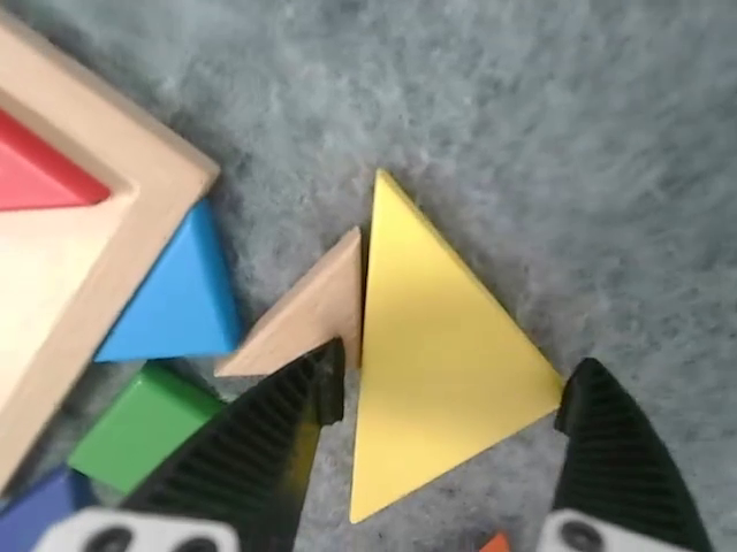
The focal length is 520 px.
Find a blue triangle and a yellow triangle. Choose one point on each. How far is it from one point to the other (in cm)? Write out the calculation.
Blue triangle: at (173, 298), depth ≈ 11.2 cm
Yellow triangle: at (433, 309), depth ≈ 10.6 cm
Gap across the image ≈ 5.5 cm
Depth gap = 11.2 − 10.6 = 0.6 cm
Total distance = √(gap across the image² + depth gap²) = √(5.5² + 0.6²) = 5.5 cm
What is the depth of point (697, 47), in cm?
9.6
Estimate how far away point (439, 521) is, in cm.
14.9
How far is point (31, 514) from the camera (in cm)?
13.8
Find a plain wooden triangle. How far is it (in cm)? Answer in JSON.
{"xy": [305, 321], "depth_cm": 11.3}
